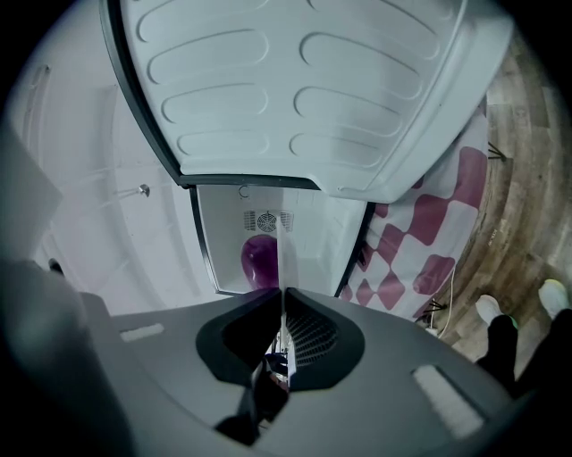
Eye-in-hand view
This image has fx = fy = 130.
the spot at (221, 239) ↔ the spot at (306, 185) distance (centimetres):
35
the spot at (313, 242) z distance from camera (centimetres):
62
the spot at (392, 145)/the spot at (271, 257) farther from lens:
spot at (392, 145)
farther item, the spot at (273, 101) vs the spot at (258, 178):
spot at (258, 178)
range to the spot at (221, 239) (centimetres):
44
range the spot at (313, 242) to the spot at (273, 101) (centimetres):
56
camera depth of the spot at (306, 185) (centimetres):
24
